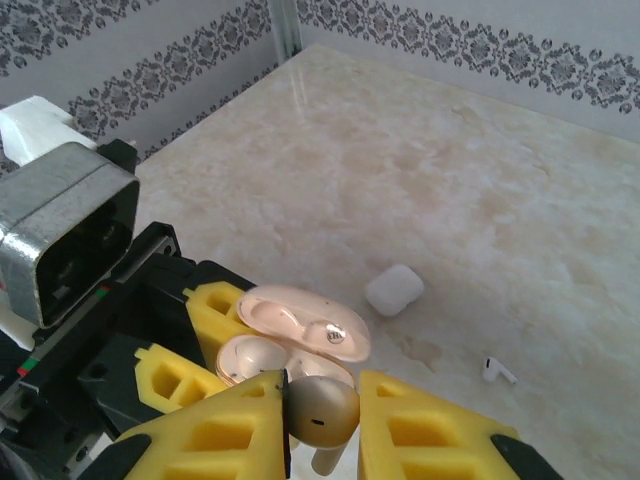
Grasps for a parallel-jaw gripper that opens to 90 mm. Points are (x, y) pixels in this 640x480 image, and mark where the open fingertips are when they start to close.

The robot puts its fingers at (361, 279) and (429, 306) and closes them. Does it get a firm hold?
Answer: Yes

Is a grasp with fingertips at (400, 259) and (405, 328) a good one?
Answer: Yes

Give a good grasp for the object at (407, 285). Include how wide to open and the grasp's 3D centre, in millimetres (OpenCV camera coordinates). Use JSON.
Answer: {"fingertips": [[374, 274], [415, 313]], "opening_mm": 64, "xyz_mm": [81, 54, 430]}

